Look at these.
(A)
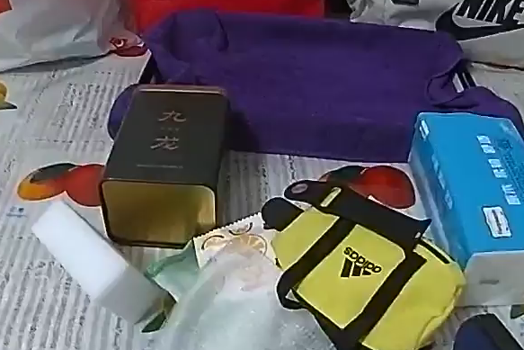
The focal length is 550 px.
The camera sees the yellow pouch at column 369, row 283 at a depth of 288 mm.
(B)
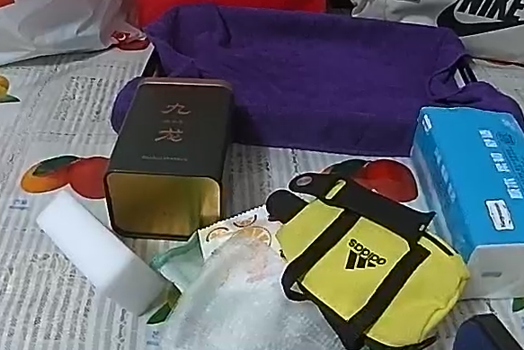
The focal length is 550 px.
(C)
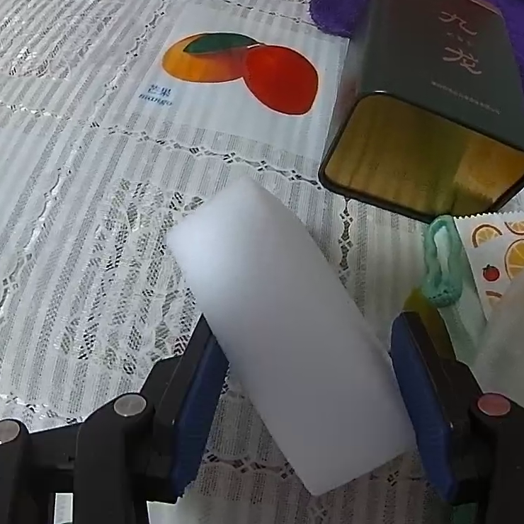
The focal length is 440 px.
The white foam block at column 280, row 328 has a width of 34 mm.
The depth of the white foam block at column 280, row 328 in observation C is 98 mm.
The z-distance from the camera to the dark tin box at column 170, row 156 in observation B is 368 mm.
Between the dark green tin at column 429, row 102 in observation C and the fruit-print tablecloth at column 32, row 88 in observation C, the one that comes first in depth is the dark green tin.
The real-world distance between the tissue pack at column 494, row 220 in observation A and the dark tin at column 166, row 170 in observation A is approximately 219 mm.
